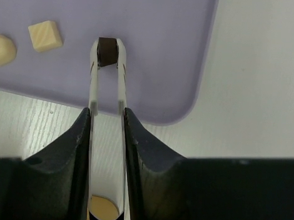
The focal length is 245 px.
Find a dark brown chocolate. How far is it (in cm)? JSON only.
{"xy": [107, 51], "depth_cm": 21.4}
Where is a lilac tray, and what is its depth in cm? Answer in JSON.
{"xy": [174, 54], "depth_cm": 24.6}
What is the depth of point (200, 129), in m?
0.247
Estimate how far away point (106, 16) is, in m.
0.249
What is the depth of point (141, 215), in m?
0.074
